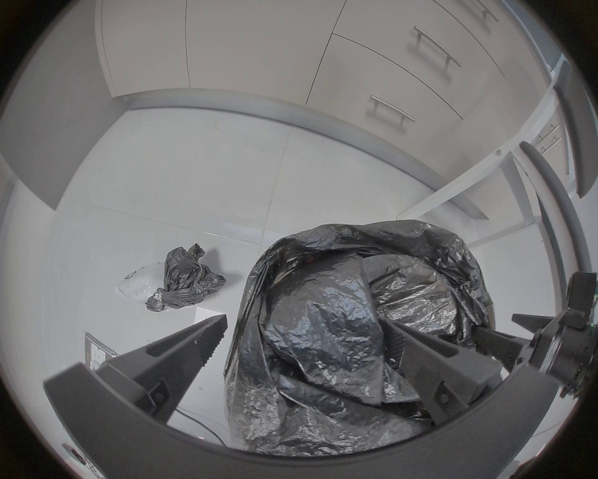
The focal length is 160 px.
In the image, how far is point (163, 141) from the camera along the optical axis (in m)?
0.361

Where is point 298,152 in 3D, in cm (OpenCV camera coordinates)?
(0.0, -27.1, 46.8)

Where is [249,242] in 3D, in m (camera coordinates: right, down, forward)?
(-0.104, 0.007, 0.338)

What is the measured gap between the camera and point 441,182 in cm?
56.2

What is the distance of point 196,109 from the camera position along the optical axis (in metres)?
0.436

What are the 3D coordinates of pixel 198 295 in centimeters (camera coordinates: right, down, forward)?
(-15.1, 8.6, 21.3)

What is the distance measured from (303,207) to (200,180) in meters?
0.273

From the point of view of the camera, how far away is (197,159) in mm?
371

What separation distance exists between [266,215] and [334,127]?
0.407m

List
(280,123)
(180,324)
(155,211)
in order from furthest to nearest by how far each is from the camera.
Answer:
(280,123), (155,211), (180,324)

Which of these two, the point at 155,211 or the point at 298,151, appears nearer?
the point at 155,211

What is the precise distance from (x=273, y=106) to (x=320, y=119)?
160 mm

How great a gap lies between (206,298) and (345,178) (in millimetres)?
492

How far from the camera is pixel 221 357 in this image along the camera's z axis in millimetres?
244

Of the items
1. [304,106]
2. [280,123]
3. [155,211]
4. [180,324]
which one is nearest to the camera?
[180,324]

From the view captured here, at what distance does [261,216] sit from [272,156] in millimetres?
201

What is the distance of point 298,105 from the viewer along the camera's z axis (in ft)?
1.338

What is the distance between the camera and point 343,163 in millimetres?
504

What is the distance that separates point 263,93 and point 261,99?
1.48 inches

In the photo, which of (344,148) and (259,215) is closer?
(259,215)

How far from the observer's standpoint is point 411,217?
43.2cm

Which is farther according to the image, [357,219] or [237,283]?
[357,219]

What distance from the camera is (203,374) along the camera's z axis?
22.4 cm
